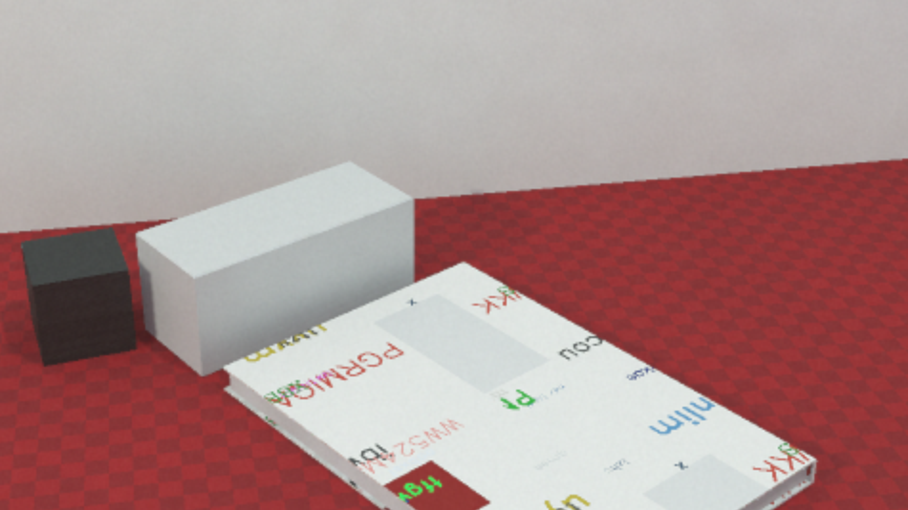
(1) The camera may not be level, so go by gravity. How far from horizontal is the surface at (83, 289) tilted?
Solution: 89 degrees
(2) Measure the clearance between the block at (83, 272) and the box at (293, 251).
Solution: 0.6cm
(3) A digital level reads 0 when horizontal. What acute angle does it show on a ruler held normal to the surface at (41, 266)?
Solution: 89 degrees
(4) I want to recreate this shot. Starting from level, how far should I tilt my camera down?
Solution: 29 degrees
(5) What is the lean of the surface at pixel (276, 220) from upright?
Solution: 90 degrees
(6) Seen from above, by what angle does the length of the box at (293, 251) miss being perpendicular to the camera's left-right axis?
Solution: 50 degrees
